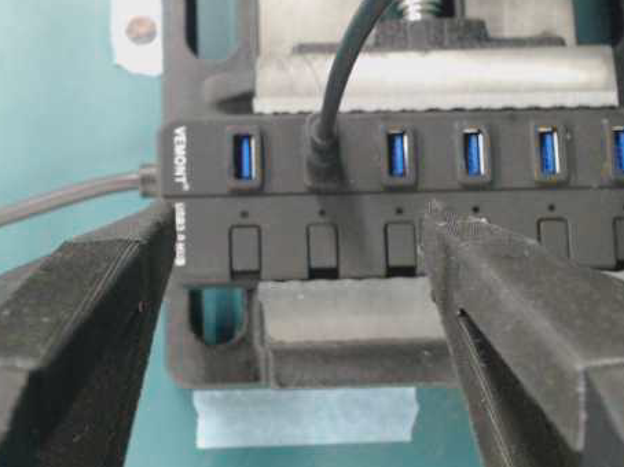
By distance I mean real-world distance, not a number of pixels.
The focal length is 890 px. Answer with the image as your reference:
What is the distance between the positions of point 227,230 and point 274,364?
38mm

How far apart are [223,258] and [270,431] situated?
7.4 cm

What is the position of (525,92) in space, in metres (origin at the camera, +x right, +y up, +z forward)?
(0.059, 0.039, 0.247)

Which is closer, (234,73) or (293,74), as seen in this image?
(293,74)

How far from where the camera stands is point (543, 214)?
0.792ft

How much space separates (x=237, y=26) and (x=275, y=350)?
11.9 cm

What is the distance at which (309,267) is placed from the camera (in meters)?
0.237

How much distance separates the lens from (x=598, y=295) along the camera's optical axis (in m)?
0.101

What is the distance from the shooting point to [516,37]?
25.5cm

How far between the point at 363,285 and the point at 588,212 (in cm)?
6.4

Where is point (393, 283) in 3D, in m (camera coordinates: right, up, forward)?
(0.022, -0.013, 0.237)

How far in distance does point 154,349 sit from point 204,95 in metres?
0.083

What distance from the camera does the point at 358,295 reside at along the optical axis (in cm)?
23.6

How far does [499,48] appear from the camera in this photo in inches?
9.81

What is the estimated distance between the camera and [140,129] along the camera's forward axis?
0.295 metres

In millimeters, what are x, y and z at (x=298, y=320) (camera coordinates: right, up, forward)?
(-3, -23, 234)

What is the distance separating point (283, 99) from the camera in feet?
0.802

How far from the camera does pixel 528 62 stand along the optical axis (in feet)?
0.814

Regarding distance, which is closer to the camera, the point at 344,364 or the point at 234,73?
the point at 344,364

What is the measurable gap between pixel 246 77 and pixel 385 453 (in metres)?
0.127
